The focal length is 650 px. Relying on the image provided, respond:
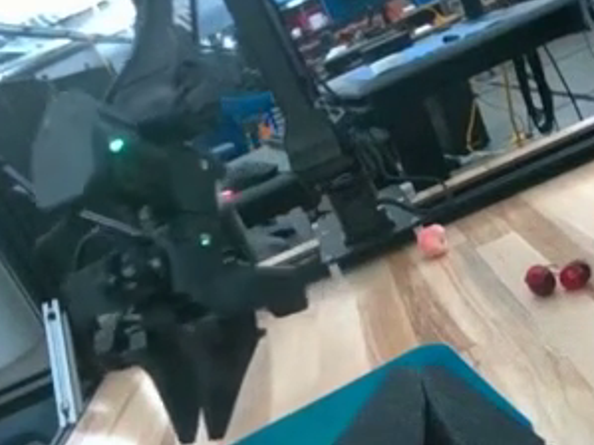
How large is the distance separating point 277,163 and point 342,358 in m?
0.71

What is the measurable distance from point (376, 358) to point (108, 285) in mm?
222

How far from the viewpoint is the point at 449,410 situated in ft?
0.27

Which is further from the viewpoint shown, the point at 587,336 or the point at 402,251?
the point at 402,251

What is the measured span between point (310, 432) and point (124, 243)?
0.17 m

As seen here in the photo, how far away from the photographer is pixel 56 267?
750 mm

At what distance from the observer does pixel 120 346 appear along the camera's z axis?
0.47m

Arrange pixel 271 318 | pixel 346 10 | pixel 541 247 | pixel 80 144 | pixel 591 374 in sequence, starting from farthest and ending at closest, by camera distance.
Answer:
pixel 346 10
pixel 271 318
pixel 541 247
pixel 80 144
pixel 591 374

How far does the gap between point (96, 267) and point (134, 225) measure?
37mm

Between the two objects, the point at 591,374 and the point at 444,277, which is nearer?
the point at 591,374

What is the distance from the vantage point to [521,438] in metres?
0.07

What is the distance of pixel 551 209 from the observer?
2.104 ft

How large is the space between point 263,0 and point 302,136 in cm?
14.0

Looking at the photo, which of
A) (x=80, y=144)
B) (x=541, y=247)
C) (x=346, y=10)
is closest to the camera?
(x=80, y=144)

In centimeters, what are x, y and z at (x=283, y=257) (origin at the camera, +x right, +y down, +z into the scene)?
(-1.6, 4.7, 84.7)

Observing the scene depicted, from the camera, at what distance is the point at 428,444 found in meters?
0.08

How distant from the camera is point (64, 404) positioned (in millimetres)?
694

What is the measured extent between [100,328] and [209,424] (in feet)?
0.35

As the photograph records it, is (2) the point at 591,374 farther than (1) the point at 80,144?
No

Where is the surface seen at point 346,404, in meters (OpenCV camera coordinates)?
(0.028, 0.103, 0.356)

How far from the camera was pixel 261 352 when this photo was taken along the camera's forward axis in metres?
0.63

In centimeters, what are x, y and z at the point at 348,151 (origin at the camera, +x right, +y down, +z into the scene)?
(5.9, -7.6, 71.8)

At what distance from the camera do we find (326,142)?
710 mm
